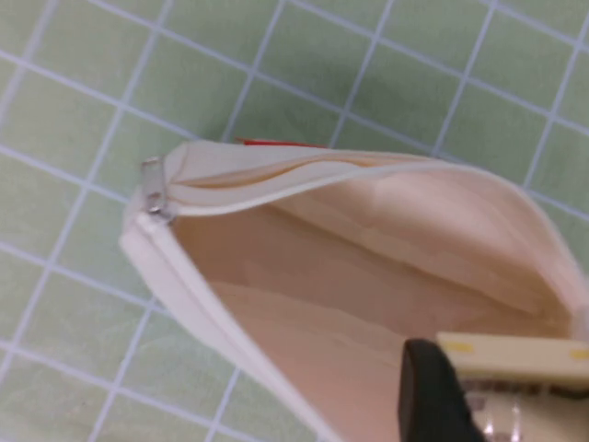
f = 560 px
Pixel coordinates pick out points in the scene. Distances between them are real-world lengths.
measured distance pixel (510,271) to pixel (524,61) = 13 centimetres
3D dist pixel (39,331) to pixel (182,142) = 11 centimetres
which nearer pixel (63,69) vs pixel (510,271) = Pixel (510,271)
